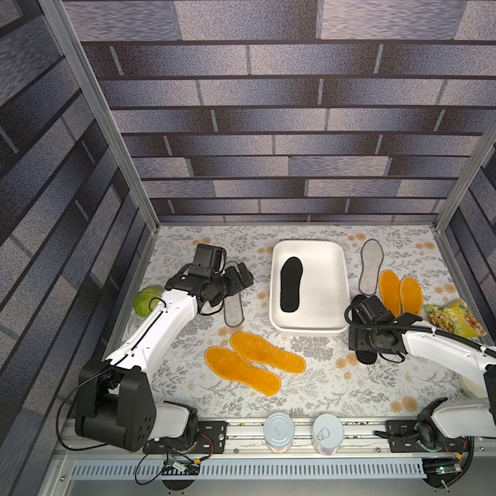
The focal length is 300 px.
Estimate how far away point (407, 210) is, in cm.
123.9
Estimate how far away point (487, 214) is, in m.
1.004
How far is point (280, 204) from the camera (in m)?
1.213
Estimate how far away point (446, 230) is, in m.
1.266
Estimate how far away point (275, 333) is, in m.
0.935
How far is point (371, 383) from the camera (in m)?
0.845
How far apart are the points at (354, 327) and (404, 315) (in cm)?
19.6
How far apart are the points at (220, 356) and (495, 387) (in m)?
0.678
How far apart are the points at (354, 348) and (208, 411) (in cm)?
42.8
